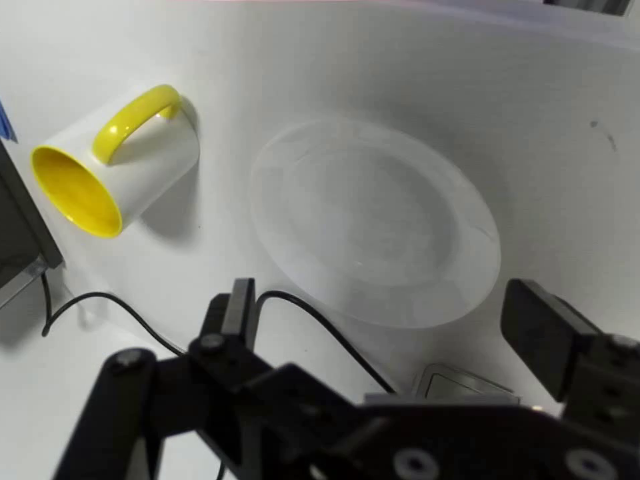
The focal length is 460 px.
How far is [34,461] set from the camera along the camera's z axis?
596mm

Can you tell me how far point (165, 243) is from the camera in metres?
0.49

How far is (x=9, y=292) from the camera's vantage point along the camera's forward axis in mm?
589

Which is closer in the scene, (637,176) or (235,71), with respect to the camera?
(637,176)

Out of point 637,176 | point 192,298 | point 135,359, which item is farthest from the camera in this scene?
point 192,298

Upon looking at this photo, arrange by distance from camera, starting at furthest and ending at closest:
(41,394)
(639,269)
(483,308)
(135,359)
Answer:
(41,394) → (483,308) → (639,269) → (135,359)

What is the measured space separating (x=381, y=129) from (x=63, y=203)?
24.4 cm

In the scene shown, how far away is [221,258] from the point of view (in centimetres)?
46.3

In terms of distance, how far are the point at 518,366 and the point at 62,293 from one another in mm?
677

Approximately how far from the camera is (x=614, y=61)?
0.22 meters

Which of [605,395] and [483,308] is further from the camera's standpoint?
[483,308]

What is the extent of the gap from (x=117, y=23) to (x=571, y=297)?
1.199ft

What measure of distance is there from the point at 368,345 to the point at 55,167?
31.4 centimetres

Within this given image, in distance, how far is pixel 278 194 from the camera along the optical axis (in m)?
0.35

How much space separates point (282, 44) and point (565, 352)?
23.1cm

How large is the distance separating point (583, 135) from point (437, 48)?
0.09 m

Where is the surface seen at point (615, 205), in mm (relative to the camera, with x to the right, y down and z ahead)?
(159, -19, 260)

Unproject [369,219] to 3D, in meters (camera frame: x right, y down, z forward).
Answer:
(0.035, -0.015, 0.338)

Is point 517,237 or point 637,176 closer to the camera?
point 637,176

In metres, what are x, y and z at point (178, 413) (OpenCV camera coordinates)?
(-0.034, 0.041, 0.106)

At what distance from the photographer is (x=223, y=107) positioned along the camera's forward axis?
33.0 cm

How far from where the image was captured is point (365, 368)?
467 millimetres

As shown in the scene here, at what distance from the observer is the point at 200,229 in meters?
0.45
